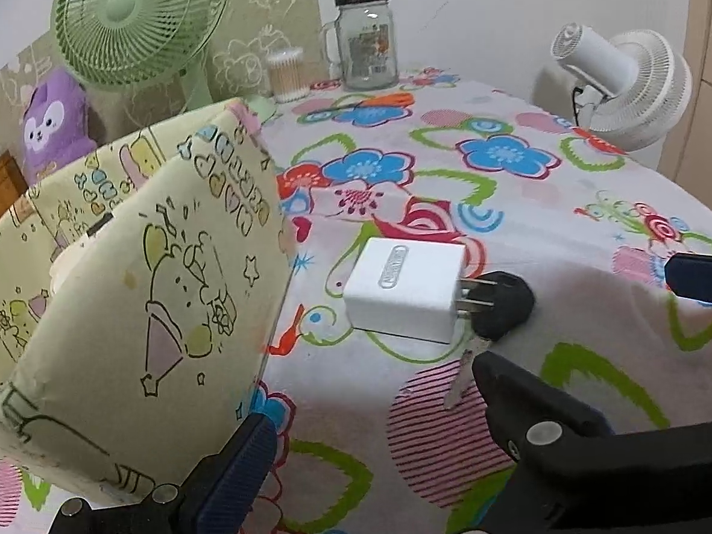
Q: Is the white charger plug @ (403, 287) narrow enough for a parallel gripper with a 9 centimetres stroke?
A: yep
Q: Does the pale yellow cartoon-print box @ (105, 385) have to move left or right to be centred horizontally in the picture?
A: right
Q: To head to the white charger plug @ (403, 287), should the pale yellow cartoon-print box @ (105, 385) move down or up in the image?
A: up
